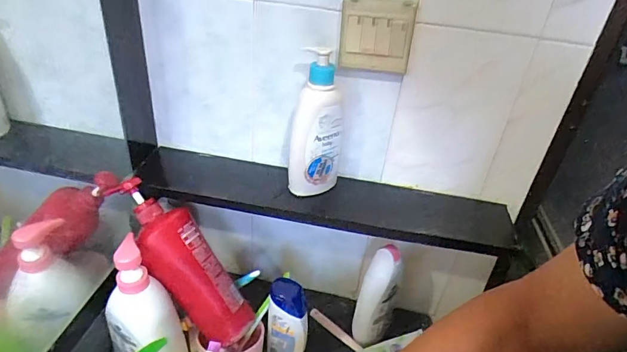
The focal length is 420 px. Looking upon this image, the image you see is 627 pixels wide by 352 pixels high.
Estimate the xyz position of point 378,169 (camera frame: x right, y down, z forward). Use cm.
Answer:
(9.5, -1.0, 62.1)

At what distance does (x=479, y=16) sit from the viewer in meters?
0.48

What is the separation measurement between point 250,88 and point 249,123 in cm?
5.5

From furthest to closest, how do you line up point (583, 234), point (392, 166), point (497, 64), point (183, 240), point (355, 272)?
point (355, 272) → point (392, 166) → point (183, 240) → point (497, 64) → point (583, 234)

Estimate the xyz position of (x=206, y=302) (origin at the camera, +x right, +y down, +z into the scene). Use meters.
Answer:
(-0.144, 0.171, 0.569)

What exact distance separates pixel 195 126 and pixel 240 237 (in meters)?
0.22

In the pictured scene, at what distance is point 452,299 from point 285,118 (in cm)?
43.2

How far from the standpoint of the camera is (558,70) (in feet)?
1.62

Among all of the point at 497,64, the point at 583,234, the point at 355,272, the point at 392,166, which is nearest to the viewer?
the point at 583,234

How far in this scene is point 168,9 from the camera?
54.1cm

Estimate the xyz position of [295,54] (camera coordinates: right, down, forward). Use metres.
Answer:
(-0.023, -0.157, 0.545)

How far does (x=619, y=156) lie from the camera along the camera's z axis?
564mm

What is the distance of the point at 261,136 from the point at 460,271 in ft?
1.30

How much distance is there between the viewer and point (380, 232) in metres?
0.56

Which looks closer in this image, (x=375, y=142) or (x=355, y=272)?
(x=375, y=142)

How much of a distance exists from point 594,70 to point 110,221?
30.20 inches

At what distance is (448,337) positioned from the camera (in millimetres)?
417

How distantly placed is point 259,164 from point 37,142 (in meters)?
0.37

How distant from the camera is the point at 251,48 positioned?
56.5 cm

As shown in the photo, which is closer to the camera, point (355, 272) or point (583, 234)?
point (583, 234)

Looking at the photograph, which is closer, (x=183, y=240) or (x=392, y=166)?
(x=183, y=240)

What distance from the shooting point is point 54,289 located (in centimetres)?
54.6

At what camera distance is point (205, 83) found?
0.60 meters
